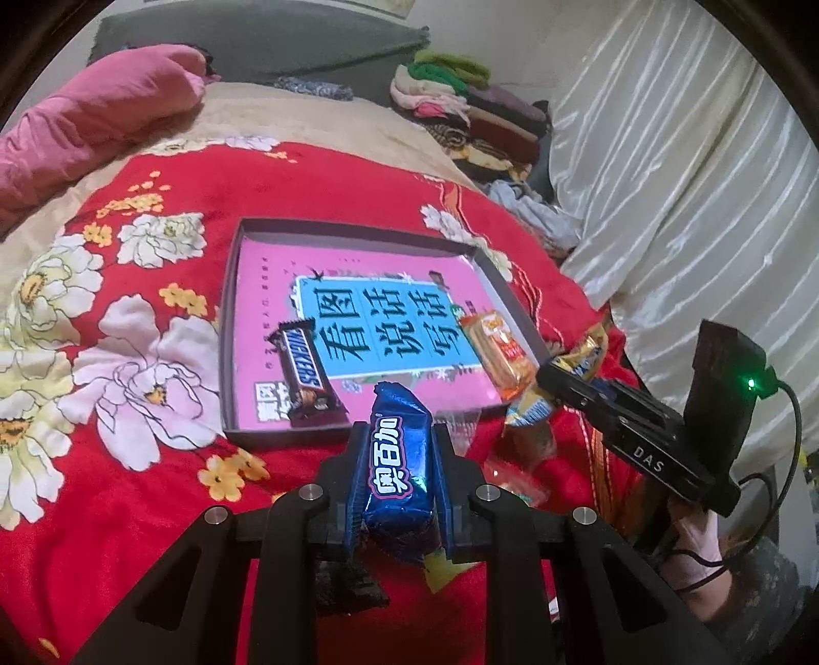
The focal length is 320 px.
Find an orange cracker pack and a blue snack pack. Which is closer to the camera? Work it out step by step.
Orange cracker pack: pixel (498, 356), depth ≈ 29.0 cm
Blue snack pack: pixel (397, 466), depth ≈ 10.2 cm
Compare the depths: 10.2 < 29.0
Answer: blue snack pack
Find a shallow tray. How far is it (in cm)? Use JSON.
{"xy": [231, 328], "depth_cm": 21.4}
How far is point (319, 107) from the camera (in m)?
0.915
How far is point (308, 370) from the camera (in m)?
0.209
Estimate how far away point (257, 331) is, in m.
0.232
